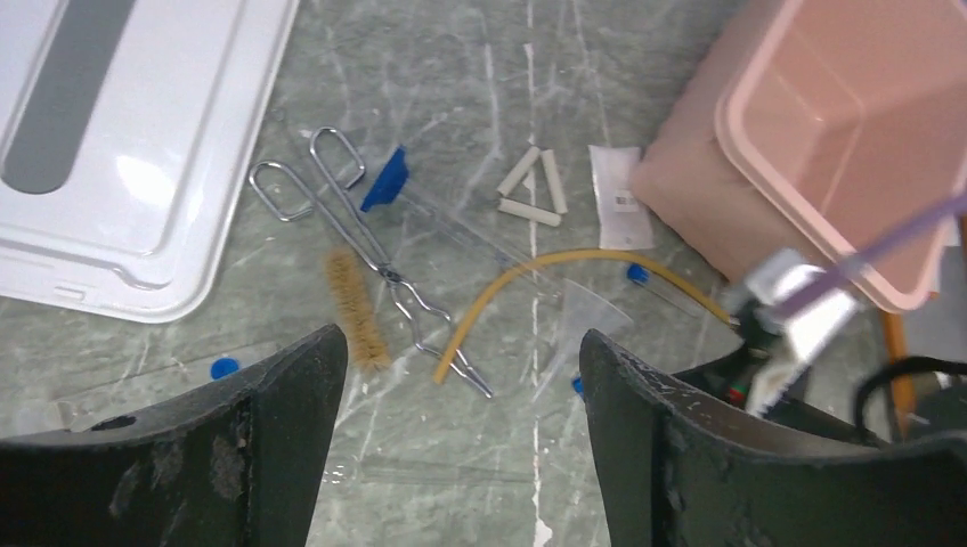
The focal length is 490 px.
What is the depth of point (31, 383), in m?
0.292
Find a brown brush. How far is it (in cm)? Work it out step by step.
Pixel: (347, 285)
Opposite edges: (336, 249), (374, 371)
Size in the image = √((374 - 336)² + (371 - 249)²) = 128 px
Actual size ≈ 9.0 cm
Distance from the camera = focal length · actual size / size in the image = 490 · 9.0 / 128 = 34.5 cm
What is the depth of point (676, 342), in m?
0.452
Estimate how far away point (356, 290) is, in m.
0.345
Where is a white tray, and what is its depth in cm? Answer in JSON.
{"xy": [112, 238], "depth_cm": 30.5}
